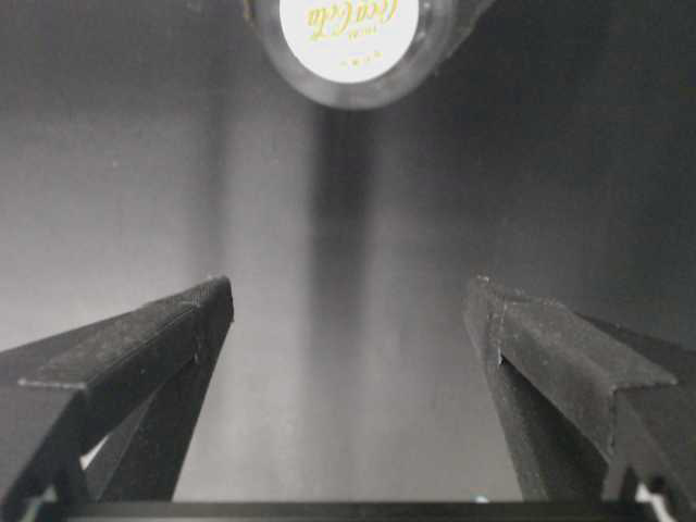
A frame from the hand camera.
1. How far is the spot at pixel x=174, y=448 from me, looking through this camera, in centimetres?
12.4 centimetres.
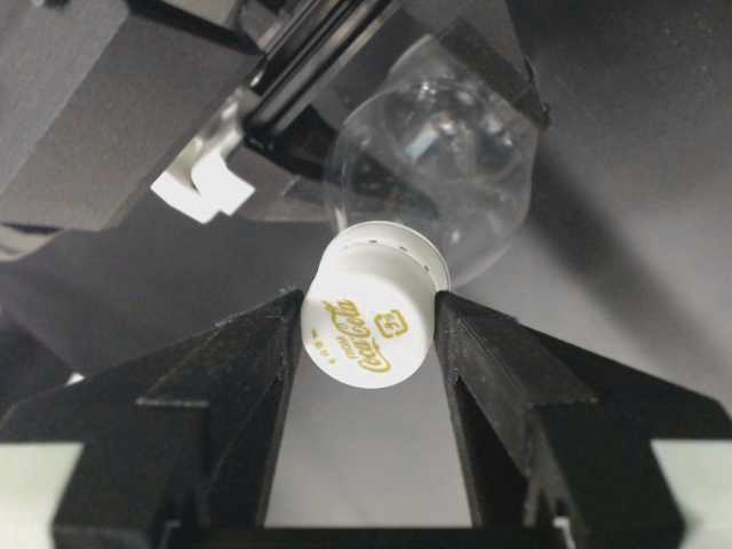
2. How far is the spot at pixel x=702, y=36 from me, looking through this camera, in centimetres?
29.4 centimetres.
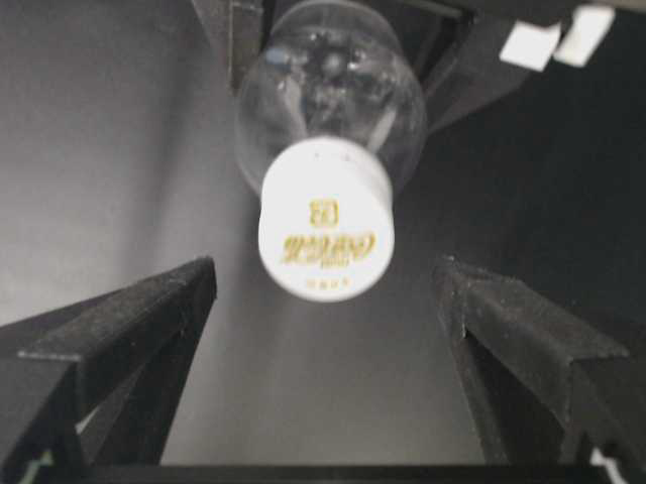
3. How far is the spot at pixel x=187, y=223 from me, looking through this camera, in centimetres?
35.9 centimetres.
